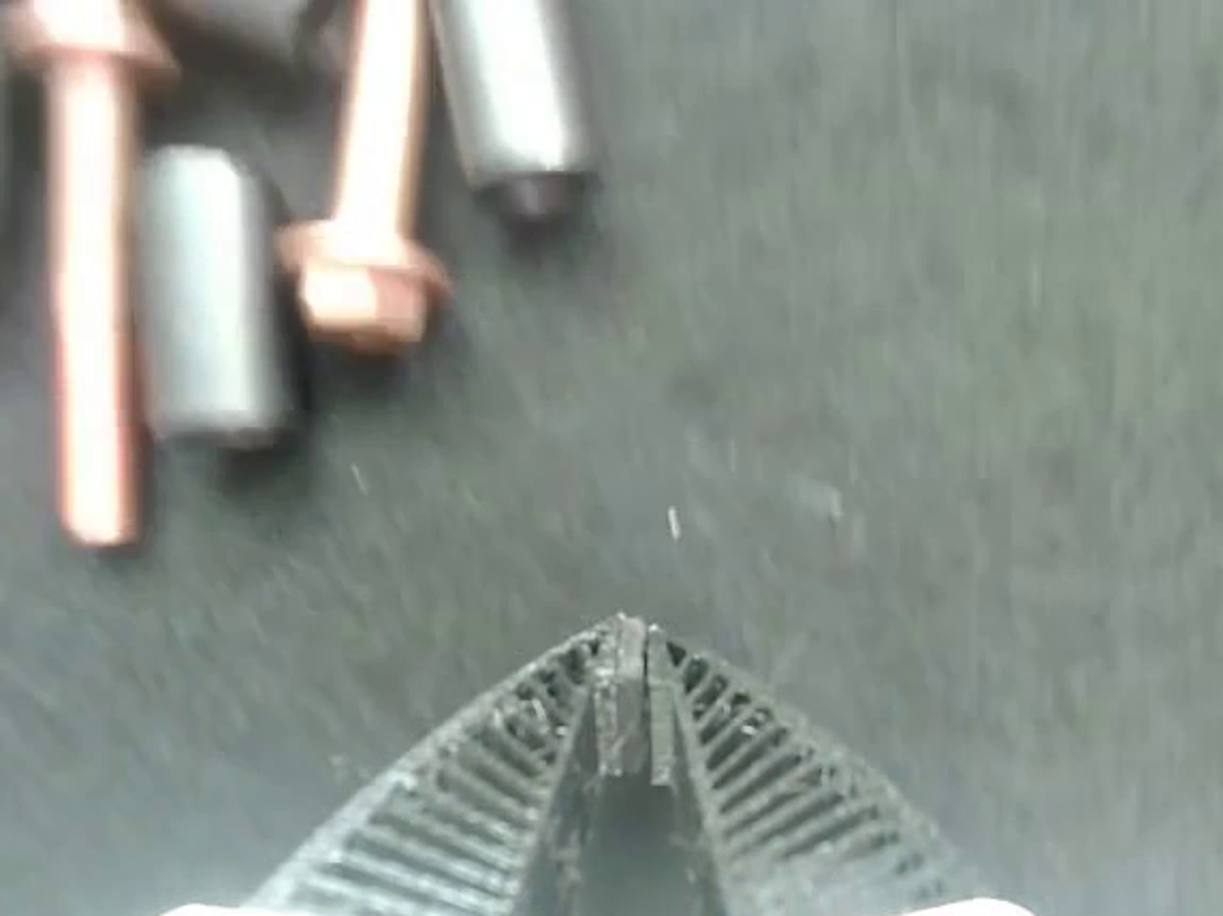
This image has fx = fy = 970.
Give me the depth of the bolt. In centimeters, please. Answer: 13.4 cm.
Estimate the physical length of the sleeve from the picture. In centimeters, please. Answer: 4.1 cm.
